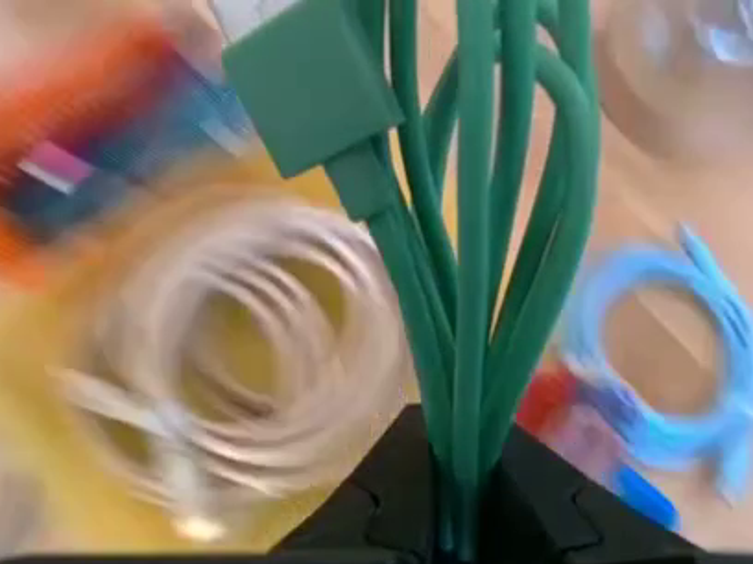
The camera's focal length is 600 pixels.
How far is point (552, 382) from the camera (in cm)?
30.7
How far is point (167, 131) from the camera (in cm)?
34.6
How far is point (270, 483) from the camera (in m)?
0.31
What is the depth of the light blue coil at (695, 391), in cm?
37.8
